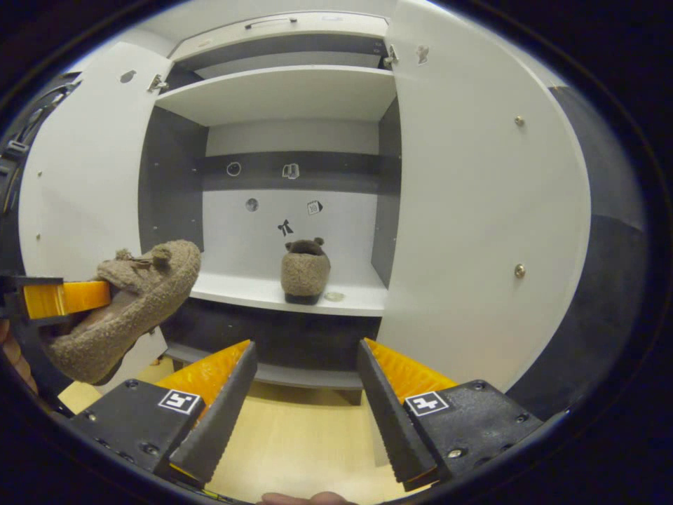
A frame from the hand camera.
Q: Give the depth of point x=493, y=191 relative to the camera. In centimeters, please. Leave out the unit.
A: 12.8
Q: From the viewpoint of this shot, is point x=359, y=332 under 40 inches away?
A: yes
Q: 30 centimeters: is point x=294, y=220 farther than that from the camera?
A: yes
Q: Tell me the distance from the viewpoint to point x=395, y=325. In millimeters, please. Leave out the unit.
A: 289
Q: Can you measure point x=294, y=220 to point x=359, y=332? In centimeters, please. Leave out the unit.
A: 38.4
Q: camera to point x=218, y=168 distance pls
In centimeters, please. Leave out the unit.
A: 54.8
